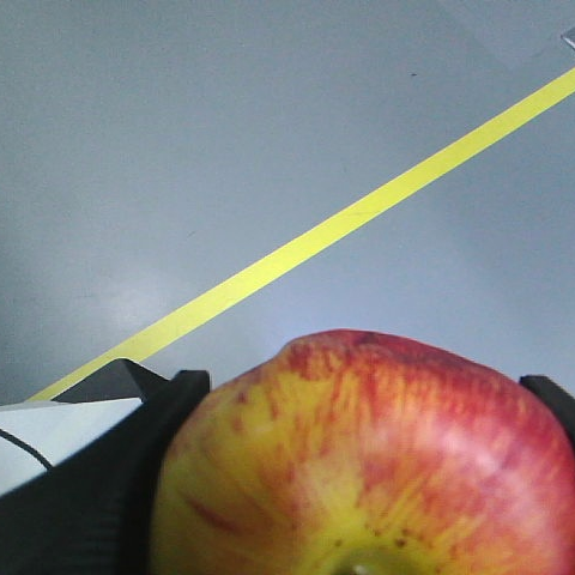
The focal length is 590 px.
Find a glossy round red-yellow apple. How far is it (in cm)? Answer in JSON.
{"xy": [364, 454], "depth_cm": 7.9}
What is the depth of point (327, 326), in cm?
115.9
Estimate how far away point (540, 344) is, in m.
1.165
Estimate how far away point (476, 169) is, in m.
1.330
